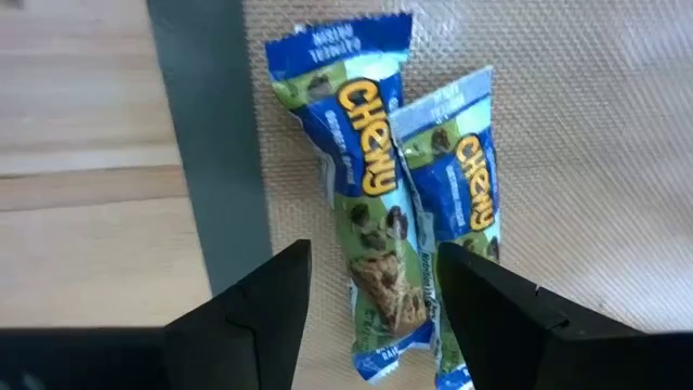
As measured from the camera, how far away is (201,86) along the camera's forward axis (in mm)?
108

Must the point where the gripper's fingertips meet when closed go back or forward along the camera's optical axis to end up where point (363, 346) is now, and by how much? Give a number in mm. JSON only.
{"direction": "forward", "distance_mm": 32}

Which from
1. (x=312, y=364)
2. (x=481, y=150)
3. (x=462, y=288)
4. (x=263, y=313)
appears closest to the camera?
(x=263, y=313)

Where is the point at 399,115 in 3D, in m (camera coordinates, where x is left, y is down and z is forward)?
(-0.014, -0.024, 0.100)

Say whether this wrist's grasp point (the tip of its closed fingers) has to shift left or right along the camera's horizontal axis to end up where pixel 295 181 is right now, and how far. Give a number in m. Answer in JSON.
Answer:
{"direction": "left", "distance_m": 0.030}

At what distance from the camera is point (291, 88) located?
96 mm

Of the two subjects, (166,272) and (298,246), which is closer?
(298,246)

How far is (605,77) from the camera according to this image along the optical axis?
0.13m

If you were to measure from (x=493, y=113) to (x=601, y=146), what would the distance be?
0.06 metres

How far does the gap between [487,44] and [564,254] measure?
114mm

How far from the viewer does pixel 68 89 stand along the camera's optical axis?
4.03 inches

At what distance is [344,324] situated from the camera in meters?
0.16

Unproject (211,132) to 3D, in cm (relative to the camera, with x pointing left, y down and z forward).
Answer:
(4.5, -2.1, 11.4)

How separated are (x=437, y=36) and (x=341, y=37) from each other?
0.04m

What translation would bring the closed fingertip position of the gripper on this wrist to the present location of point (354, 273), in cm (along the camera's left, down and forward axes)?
(0.8, 0.8, 1.6)

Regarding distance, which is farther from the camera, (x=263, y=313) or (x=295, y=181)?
(x=295, y=181)

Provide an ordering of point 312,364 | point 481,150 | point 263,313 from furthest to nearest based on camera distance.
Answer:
point 312,364 > point 481,150 > point 263,313

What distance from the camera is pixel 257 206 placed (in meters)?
0.13

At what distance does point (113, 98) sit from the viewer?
0.10 m

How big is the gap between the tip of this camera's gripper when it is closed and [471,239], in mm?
37

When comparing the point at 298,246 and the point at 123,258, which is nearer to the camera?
the point at 298,246

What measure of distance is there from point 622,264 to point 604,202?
5.1 centimetres

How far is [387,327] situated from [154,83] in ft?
0.38

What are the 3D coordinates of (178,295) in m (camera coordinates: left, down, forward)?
(0.070, 0.040, 0.143)

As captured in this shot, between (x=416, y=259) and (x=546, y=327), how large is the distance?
6.6 centimetres

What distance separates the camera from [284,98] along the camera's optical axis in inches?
3.84

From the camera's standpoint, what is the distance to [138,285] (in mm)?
138
